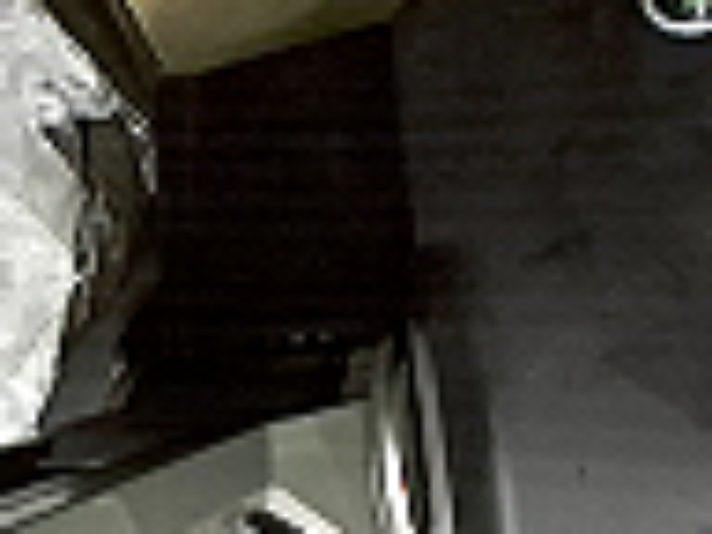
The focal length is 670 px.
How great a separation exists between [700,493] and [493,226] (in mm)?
185

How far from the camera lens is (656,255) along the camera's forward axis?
0.396m

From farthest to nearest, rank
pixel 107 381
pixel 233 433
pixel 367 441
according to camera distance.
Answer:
pixel 107 381
pixel 367 441
pixel 233 433

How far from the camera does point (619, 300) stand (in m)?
0.399

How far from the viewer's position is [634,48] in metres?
0.407

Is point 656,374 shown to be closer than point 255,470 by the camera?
No

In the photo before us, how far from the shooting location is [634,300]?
39.7 cm

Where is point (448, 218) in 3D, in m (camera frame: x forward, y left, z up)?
(0.426, -0.057, 0.030)

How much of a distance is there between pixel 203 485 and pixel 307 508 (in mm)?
82

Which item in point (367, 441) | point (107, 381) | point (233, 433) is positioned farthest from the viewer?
point (107, 381)

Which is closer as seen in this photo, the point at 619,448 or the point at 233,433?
the point at 233,433

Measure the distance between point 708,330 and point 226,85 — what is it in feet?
1.166

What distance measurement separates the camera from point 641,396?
0.390m

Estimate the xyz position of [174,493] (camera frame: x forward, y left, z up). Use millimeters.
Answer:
(186, 52, -65)

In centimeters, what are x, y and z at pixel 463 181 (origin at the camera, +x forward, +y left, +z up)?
(42.6, -6.6, 5.3)

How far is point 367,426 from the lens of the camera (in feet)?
1.188

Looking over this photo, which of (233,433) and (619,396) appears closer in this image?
(233,433)

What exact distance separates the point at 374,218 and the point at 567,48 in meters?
0.154

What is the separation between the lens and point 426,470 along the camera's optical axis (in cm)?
38.9

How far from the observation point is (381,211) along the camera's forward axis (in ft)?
1.452

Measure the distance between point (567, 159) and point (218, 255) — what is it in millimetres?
242

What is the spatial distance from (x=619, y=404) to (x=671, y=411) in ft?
0.087

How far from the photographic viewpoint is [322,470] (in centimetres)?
28.5
